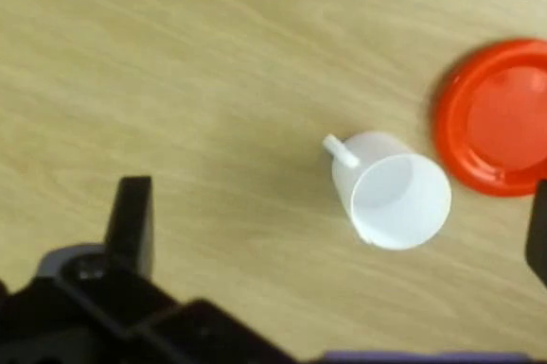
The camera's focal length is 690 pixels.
Input: How wide does the mug measure?
[A] 14.7 cm
[B] 7.4 cm
[C] 3.7 cm
Output: [B] 7.4 cm
Input: depth from camera for the plate
[A] 56.9 cm
[B] 124.0 cm
[C] 270.2 cm
Output: [A] 56.9 cm
Input: What's the camera's distance to the mug?
[A] 50.6 cm
[B] 535.8 cm
[C] 244.0 cm
[D] 111.1 cm
Output: [A] 50.6 cm
